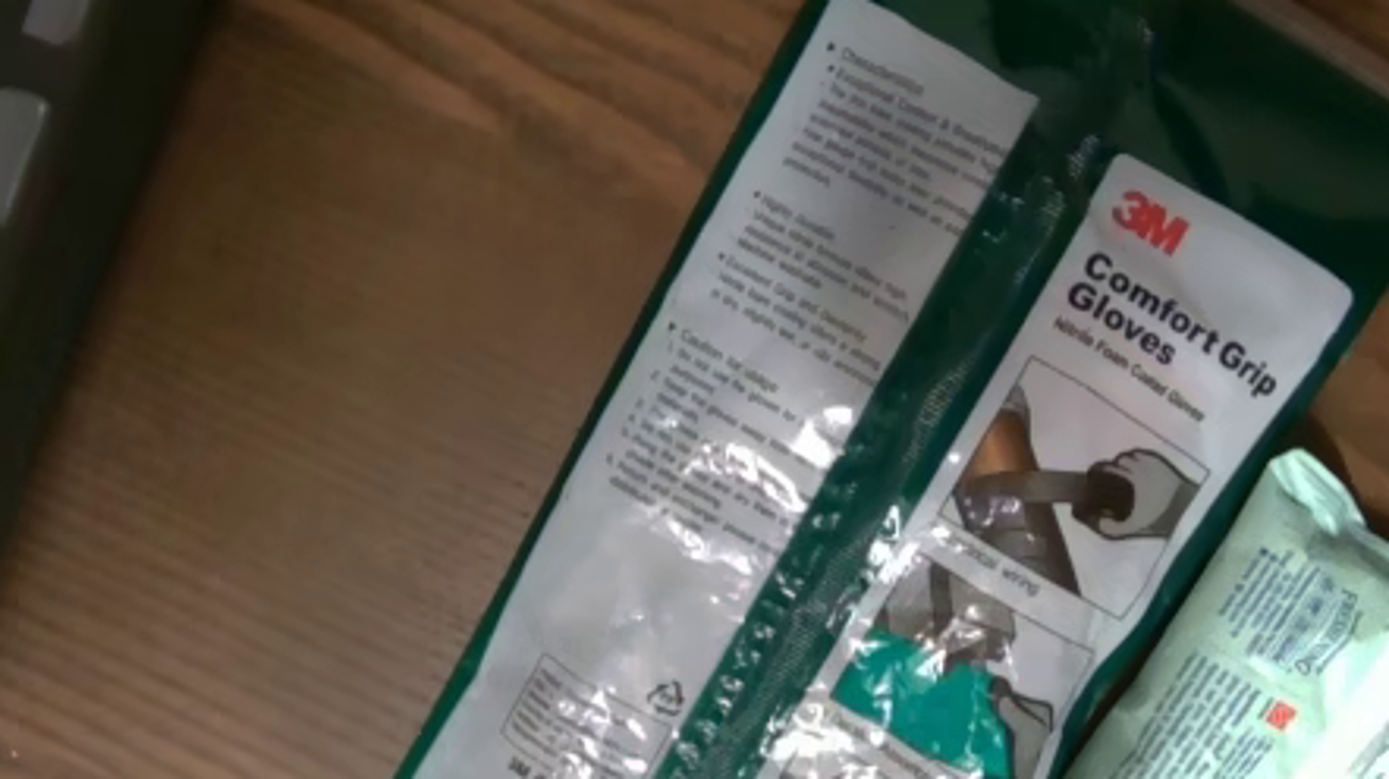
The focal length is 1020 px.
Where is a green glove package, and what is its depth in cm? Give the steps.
Position in the image: (1057, 224)
Edges: (609, 379), (1108, 690)
Size in the image = sqrt((1108 - 609)**2 + (690 - 379)**2) = 588 px
Real size ~ 12.9 cm
Depth = focal length * real size / size in the image = 1020 * 12.9 / 588 = 22.4 cm
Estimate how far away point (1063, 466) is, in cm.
21.5
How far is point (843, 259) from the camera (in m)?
0.216
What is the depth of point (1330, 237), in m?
0.216
